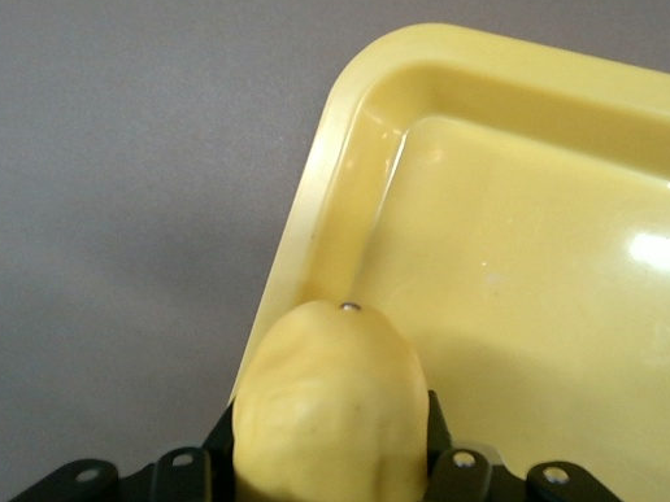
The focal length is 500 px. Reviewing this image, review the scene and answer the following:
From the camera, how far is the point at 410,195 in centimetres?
20.6

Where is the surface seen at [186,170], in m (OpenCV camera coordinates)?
(-0.071, -0.039, 0.246)

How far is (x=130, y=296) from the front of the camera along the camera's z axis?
25.3 centimetres

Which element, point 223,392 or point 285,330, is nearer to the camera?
point 285,330

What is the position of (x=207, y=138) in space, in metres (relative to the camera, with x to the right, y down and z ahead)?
(-0.060, -0.054, 0.243)

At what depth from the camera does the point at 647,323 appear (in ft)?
0.57

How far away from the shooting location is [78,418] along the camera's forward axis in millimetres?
260

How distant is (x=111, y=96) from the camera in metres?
0.27

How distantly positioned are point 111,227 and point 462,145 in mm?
178

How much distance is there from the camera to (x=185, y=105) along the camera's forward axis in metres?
0.25

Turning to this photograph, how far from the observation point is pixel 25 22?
0.29m

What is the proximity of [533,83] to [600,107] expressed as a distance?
0.02 meters

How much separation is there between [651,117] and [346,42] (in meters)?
0.13

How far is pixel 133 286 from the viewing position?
0.25 metres

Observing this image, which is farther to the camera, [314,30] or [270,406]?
[314,30]

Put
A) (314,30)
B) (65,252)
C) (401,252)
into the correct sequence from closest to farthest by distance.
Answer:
1. (401,252)
2. (314,30)
3. (65,252)

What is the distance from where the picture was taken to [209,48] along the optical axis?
24.6 centimetres

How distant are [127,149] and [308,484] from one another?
20.6cm

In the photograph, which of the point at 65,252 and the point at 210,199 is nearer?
the point at 210,199

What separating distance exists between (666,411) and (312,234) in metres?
0.14

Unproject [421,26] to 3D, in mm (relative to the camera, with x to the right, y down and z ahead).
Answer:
(32, -82, 182)

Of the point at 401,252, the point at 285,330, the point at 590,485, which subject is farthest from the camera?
the point at 401,252

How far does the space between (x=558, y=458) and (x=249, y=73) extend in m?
0.21
